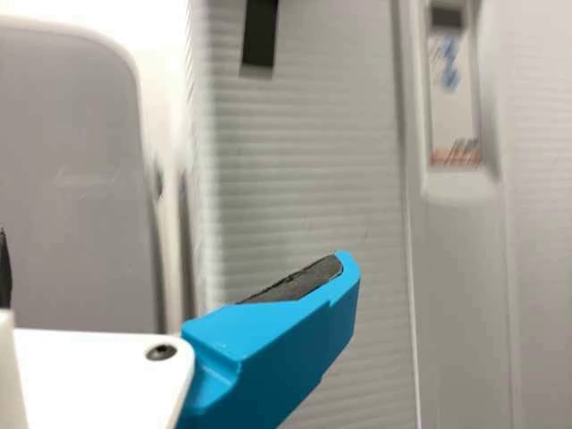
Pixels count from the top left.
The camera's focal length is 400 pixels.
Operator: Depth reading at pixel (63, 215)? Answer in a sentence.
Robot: That's 0.221 m.
